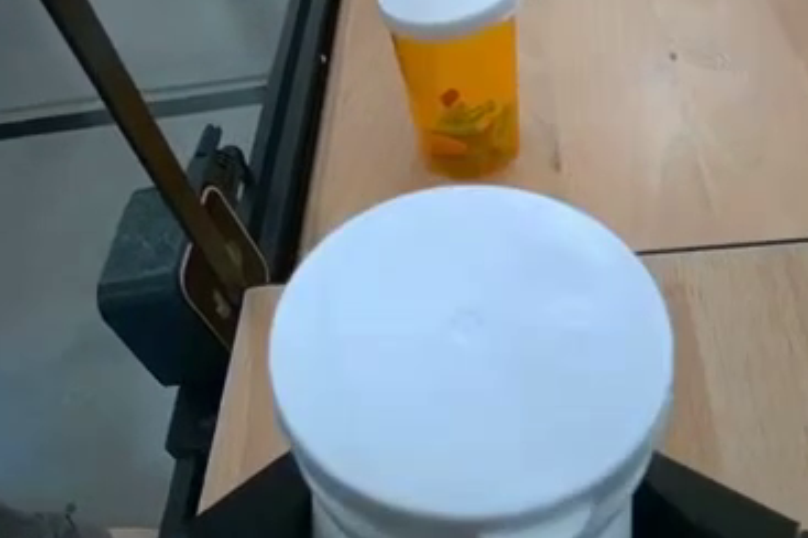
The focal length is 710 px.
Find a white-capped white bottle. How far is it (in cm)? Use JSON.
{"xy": [467, 433], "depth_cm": 6.6}
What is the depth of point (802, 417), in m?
0.14
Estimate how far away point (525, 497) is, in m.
0.06
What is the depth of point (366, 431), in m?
0.07
